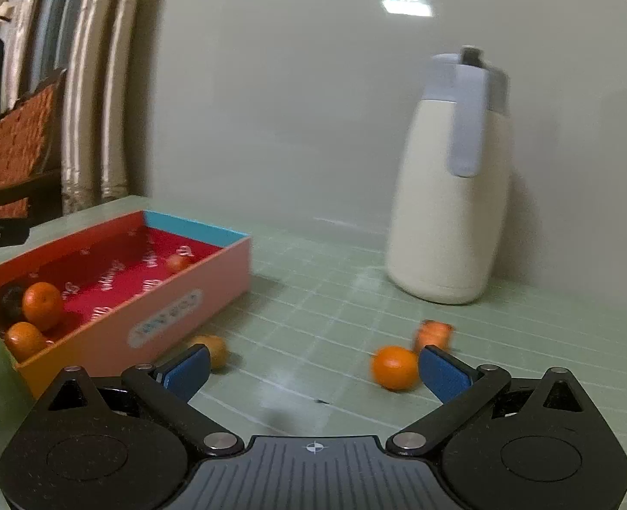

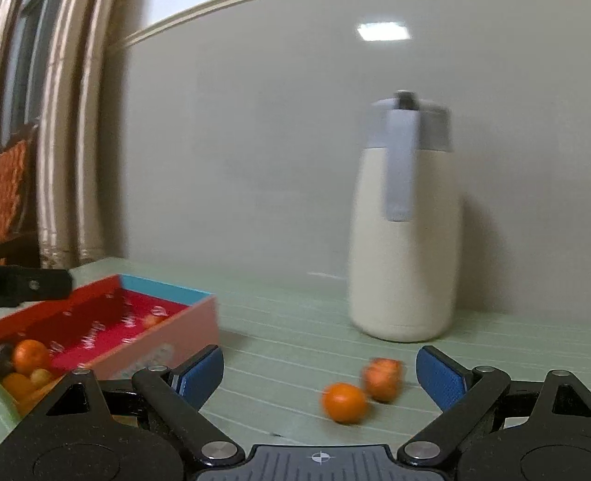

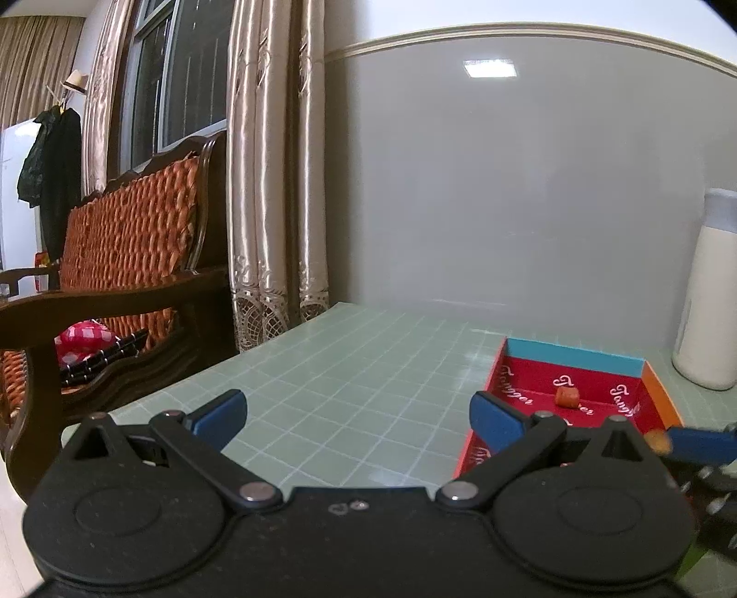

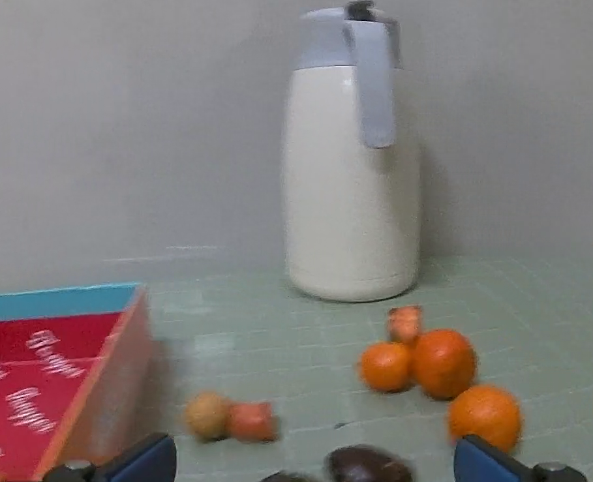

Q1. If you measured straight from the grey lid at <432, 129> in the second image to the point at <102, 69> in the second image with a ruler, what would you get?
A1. About 87.3 cm, straight-line.

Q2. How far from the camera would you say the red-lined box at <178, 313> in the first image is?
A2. Around 22.6 cm.

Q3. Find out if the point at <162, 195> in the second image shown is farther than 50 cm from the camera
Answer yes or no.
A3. yes

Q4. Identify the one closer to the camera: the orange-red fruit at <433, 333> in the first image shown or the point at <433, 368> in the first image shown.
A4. The point at <433, 368> in the first image shown is nearer the lens.

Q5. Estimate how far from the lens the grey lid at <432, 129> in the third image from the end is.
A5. It's about 32.2 cm away.

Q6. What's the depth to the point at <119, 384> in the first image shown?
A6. It's about 7.6 cm away.

